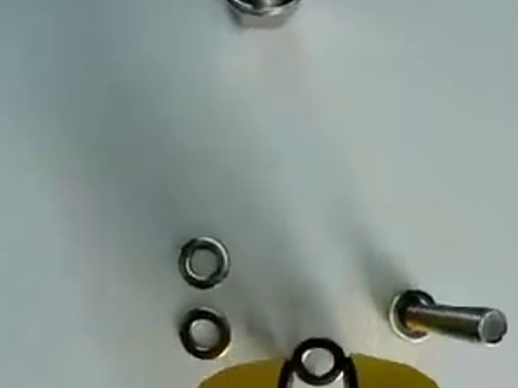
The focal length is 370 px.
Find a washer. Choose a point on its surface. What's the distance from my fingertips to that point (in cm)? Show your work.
Where the fingertips would meet: pixel (330, 347), depth ≈ 12.8 cm
Washer: pixel (198, 246), depth ≈ 13.1 cm
Forward = object depth - fingertip depth = 13.1 - 12.8 = 0.3 cm
Right of the fingertips ≈ -4.9 cm
Down from the fingertips ≈ -3.7 cm
Straight-line distance = √(forward² + right² + down²) = √(0.3² + (-4.9)² + (-3.7)²) = 6.1 cm
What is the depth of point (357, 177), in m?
0.144
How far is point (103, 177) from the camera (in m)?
0.135
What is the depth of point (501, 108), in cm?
15.8
